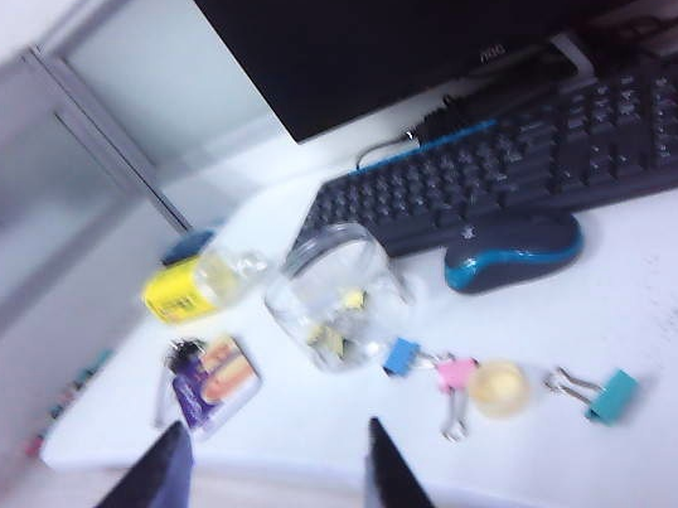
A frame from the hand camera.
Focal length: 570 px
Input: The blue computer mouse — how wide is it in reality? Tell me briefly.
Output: 49 mm wide.
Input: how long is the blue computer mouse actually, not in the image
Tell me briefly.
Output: 92 mm.
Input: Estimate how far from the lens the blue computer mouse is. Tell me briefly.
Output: I'd estimate 381 mm.
